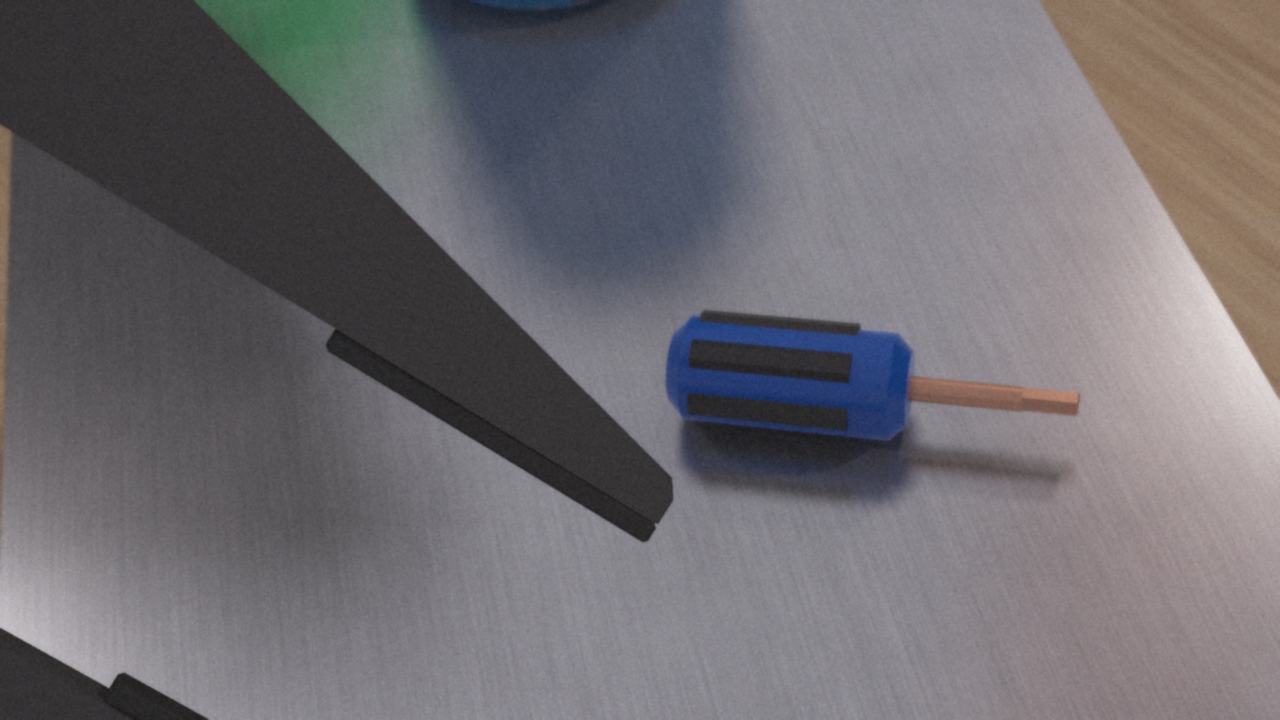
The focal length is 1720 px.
**Tell me the distance between the camera and the screwdriver seen at <817, 379>. [cm]**
31 centimeters or so.

**Find the difference in distance from the camera, point <215, 418> versus point <568, 463>. [cm]**
The gap is 17 centimeters.

**how far away is point <568, 487> from the camera in this shot
[cm]**
18 centimeters.

**Is it more than 70 centimeters from the camera to point <39, 352>? Reply YES or NO.**
NO

**i need the depth for point <53, 163>
[cm]**
About 40 centimeters.

**What's the z-distance of point <410, 272> from the camera, in cm?**
The depth is 18 centimeters.

